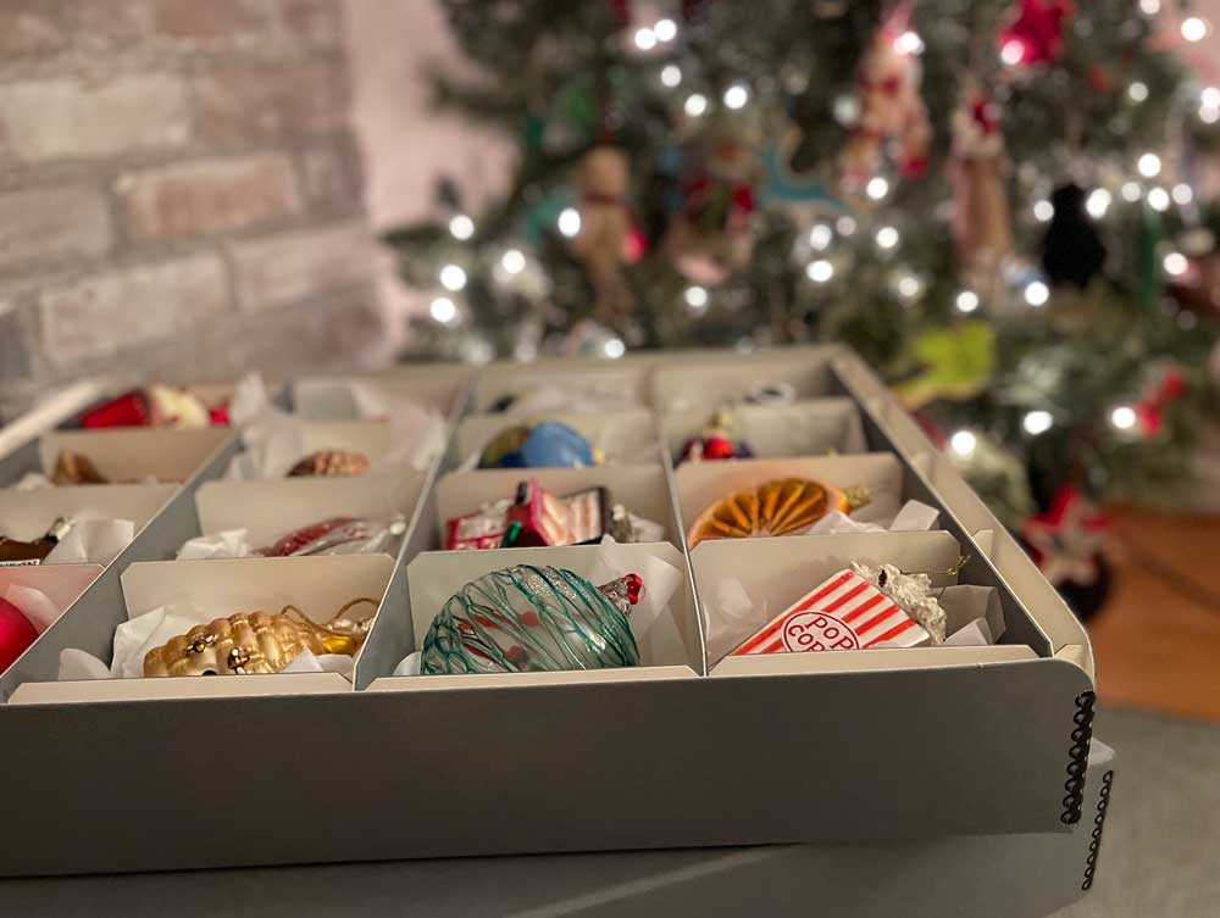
- true width of the red ornament at (1066, 539): 7.7 centimetres
- the gold textured ornament at (256, 641) overall length: 9.7 centimetres
- the gold textured ornament at (256, 641) distance from viewpoint: 71.4 centimetres
- closer one (the red ornament at (1066, 539), the orange fan ornament at (772, 510)): the orange fan ornament
- the popcorn box ornament at (837, 622) depth (from camera): 72.2 centimetres
- approx. length of the orange fan ornament at (772, 510): 8.6 centimetres
- the blue ornament at (537, 448) depth value: 89.4 centimetres
